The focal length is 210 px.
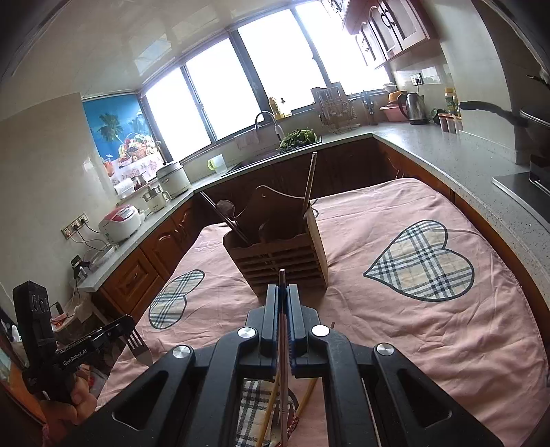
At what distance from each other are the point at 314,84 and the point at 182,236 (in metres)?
1.795

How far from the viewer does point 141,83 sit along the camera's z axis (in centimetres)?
165.0

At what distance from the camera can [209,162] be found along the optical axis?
1.758 m

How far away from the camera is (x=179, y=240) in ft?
4.588

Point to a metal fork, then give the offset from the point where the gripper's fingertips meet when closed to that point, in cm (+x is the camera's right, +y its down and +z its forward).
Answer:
(139, 347), offset (-17.4, 10.2, 6.3)

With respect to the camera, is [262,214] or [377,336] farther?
[262,214]

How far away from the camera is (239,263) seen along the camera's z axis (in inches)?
14.28

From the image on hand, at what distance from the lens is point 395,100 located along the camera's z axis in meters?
1.232

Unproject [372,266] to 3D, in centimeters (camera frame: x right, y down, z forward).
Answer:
(16.8, 5.6, 35.2)

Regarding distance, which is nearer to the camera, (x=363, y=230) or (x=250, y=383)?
(x=250, y=383)

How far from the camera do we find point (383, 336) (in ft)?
0.769

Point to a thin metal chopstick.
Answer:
(283, 344)

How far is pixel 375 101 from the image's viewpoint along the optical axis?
137.1 cm

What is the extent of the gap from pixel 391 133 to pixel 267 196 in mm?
1028

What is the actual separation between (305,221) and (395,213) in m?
0.292

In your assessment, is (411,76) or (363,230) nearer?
(363,230)

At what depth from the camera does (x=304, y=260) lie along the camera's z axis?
1.090 feet

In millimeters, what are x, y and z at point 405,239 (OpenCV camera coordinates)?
(249, 7, 368)

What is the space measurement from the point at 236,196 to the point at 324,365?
5.236 ft
